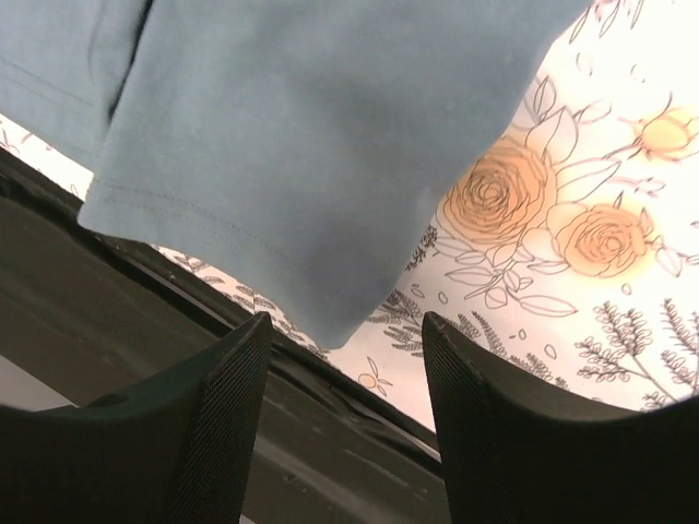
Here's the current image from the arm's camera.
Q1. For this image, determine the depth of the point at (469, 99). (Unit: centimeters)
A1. 13.9

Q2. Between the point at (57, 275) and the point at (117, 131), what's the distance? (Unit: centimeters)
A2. 12.3

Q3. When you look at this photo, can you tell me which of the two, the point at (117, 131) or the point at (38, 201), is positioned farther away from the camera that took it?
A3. point at (38, 201)

